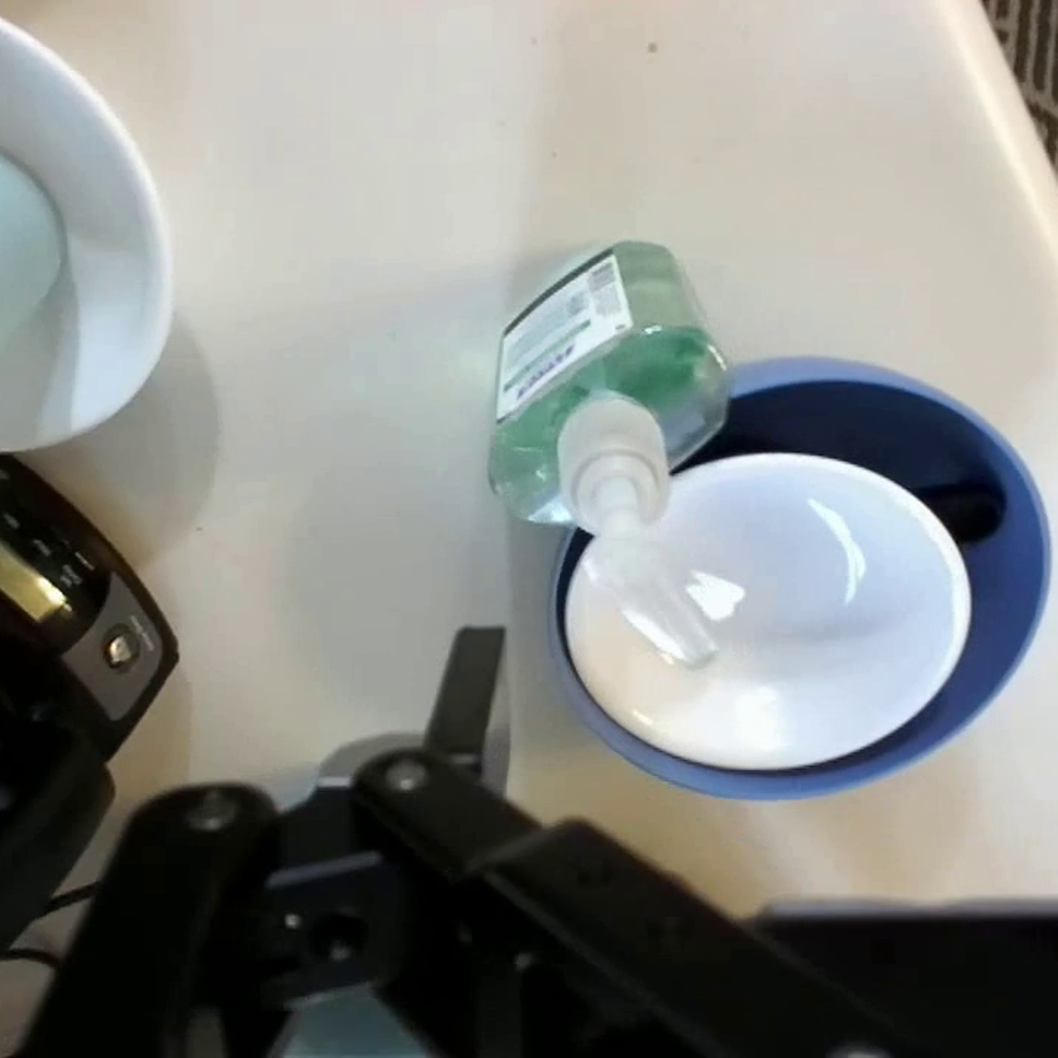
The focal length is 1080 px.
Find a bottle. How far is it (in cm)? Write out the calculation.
Pixel: (612, 369)
Opposite edges: (493, 446), (690, 455)
Size in the image = sqrt((690 - 493)^2 + (455 - 446)^2) = 197 px
True size ≈ 5.4 cm
Distance from the camera = focal length * true size / size in the image = 1080 * 5.4 / 197 = 29.6 cm
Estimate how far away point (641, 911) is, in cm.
8.7
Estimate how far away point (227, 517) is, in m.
0.409
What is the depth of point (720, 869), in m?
0.503
